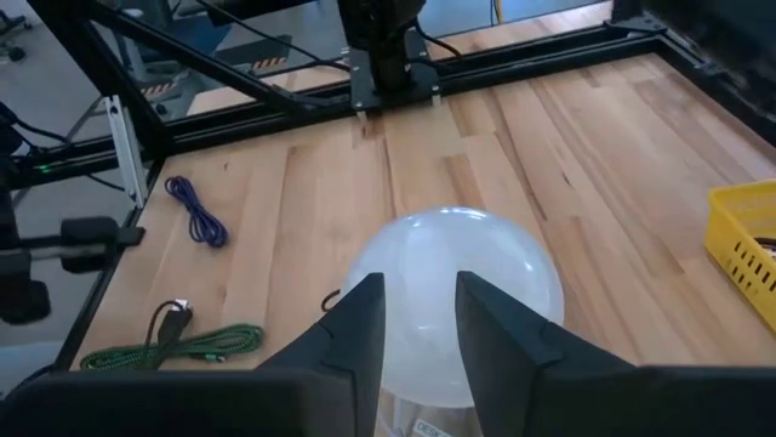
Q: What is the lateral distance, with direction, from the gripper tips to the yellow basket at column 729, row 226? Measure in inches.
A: right 9.7 inches
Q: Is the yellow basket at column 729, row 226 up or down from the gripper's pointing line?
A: down
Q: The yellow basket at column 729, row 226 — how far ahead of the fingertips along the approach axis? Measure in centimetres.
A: ~17.5 centimetres
